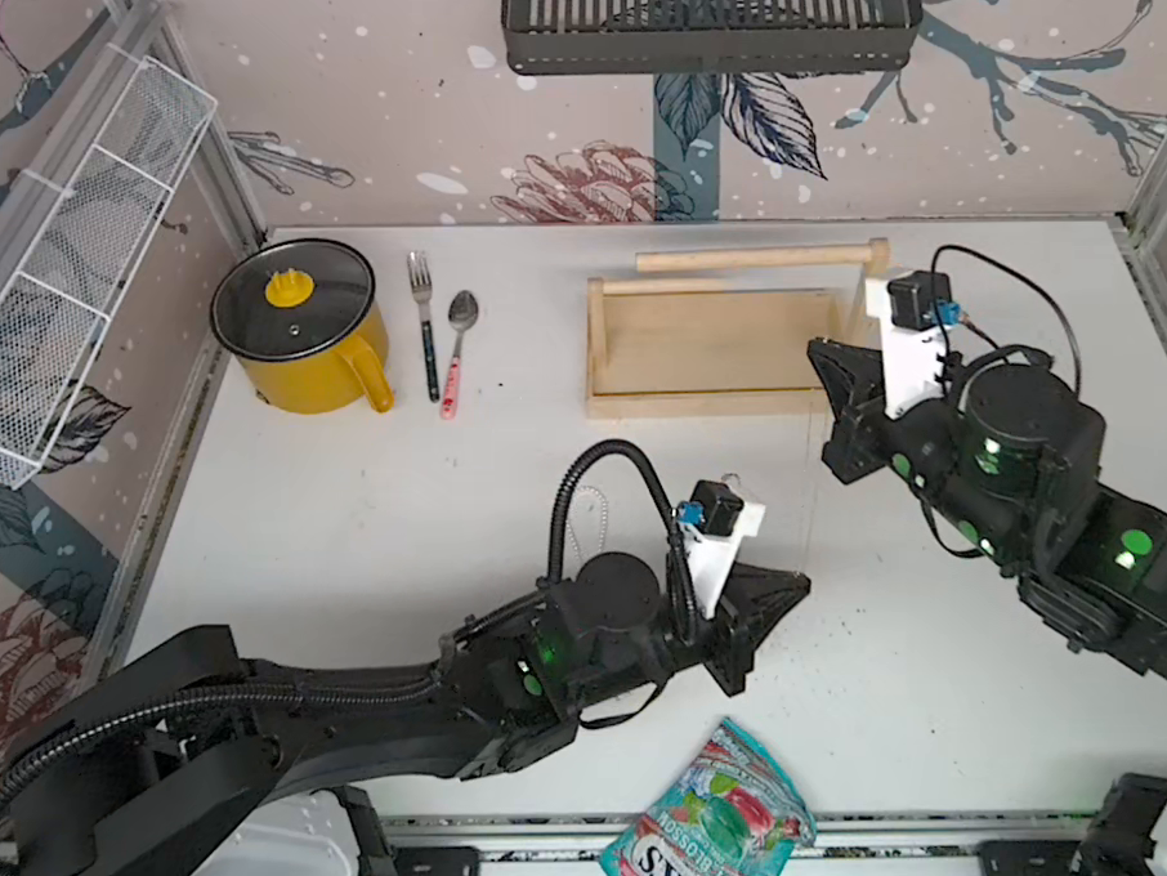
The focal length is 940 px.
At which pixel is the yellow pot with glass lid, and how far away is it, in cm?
(308, 323), 97.6 cm
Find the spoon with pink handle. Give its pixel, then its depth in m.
(464, 308), 1.130 m
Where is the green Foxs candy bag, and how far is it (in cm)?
(737, 794), 76.1 cm
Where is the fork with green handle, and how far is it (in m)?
(417, 263), 1.178 m
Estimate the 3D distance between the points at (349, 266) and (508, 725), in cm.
59.7
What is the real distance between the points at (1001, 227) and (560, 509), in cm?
87.6
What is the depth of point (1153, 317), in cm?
116.0
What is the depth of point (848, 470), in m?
0.621
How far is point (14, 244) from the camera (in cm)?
74.9
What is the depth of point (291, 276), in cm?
98.2
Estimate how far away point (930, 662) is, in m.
0.877
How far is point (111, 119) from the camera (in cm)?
86.8
